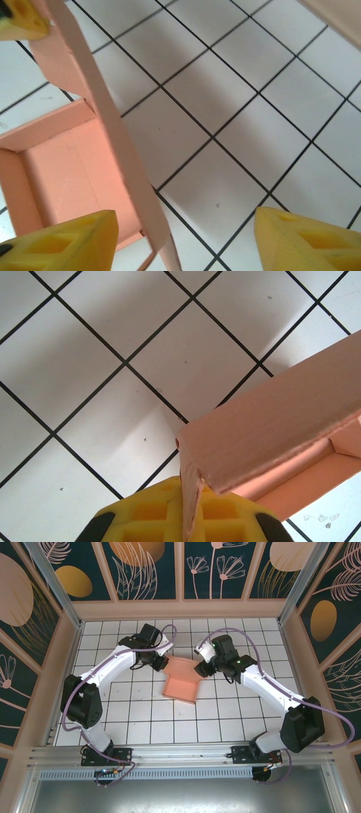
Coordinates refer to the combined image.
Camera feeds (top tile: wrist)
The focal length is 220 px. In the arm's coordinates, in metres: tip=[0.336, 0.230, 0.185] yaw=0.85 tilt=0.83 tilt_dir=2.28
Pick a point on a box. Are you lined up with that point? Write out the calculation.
Box: pixel (61, 170)
Going straight down, the gripper lands at: (162, 221)
Gap right in the picture: about -0.118 m
Gap up in the picture: about 0.056 m
Picture right, in the arm's axes = (cos(yaw), sin(yaw)) = (cos(0.85), sin(0.85)) = (0.660, 0.751)
Picture up, in the arm's axes = (-sin(yaw), cos(yaw)) = (-0.751, 0.660)
Move = gap right * picture right + gap up * picture up = -0.118 * (0.660, 0.751) + 0.056 * (-0.751, 0.660) = (-0.120, -0.052) m
New position = tip + move = (0.336, 0.230) + (-0.120, -0.052) = (0.216, 0.178) m
Distance to move = sqrt((-0.120)^2 + (-0.052)^2) = 0.131 m
Lined up (within 0.02 m)? 0.131 >= 0.02, so no
